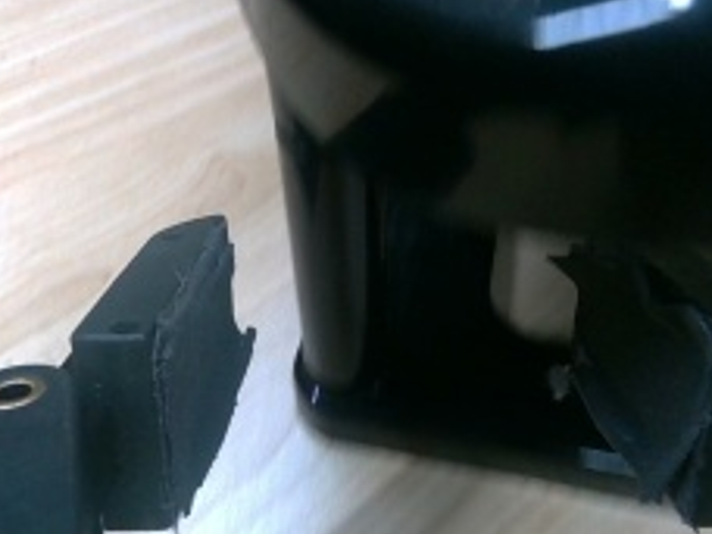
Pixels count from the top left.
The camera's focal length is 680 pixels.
Depth comparison of the point at column 179, row 120 and the point at column 513, row 379: the farther is the point at column 179, row 120.
From where the picture was taken, the point at column 341, row 532 is about 13.4 centimetres away.
The point at column 669, row 526 is at a depth of 13.3 centimetres.
Behind the point at column 529, row 429, at a greater camera distance, sits the point at column 245, row 89, by 8.5 centimetres.
